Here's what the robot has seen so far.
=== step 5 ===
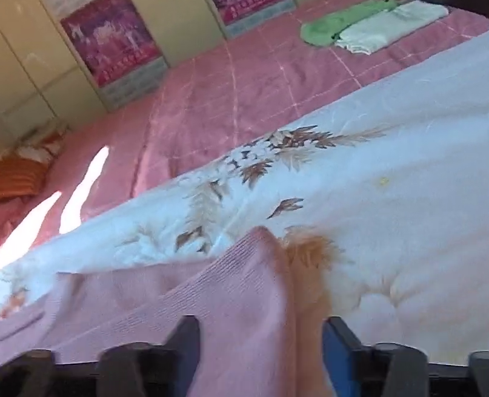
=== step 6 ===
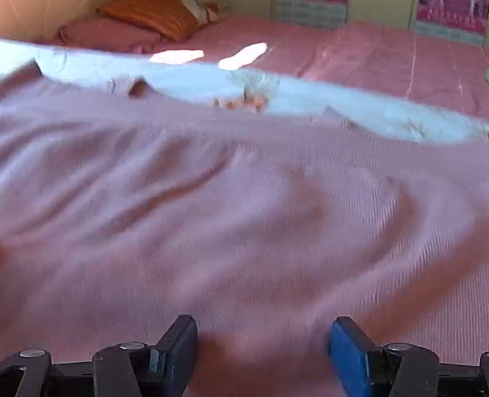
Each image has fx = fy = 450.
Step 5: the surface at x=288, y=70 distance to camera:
119.8cm
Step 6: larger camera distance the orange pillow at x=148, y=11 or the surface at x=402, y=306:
The orange pillow at x=148, y=11
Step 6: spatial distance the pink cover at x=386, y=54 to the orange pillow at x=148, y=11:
89.7cm
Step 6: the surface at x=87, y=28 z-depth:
154.7cm
